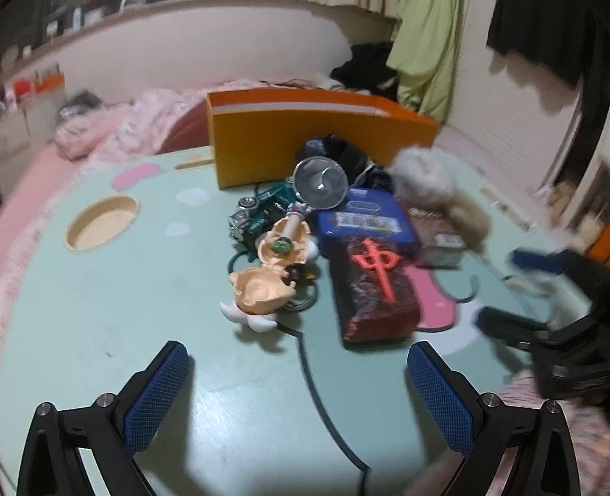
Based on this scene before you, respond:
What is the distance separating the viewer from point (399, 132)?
222 millimetres

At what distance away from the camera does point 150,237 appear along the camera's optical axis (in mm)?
164

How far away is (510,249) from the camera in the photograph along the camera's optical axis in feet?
0.70

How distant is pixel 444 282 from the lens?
0.537 feet

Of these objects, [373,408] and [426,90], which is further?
[426,90]

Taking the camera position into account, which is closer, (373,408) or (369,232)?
(373,408)

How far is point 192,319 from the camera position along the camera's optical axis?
0.404ft

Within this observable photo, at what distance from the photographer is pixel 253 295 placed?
11.7 centimetres

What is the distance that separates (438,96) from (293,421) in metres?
1.19

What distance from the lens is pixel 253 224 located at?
158 mm

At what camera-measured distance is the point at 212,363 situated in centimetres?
10.8

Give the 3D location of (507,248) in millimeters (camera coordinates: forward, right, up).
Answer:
(213, 209, 5)

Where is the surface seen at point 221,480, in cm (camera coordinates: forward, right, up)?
(6.9, -3.2, -9.0)

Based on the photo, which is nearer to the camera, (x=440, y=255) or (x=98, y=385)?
(x=98, y=385)

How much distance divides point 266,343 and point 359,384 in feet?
0.16

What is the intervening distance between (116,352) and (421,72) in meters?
1.24

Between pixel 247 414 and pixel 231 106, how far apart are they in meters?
0.31

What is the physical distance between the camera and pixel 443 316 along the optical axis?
0.469 feet

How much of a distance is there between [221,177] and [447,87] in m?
1.08

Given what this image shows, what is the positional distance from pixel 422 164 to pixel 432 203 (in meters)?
0.03

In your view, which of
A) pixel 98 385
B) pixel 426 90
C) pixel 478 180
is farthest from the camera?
pixel 426 90

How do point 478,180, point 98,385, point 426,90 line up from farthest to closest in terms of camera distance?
point 426,90
point 478,180
point 98,385

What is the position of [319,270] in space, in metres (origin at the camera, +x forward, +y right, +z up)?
(0.158, 0.009, -0.014)
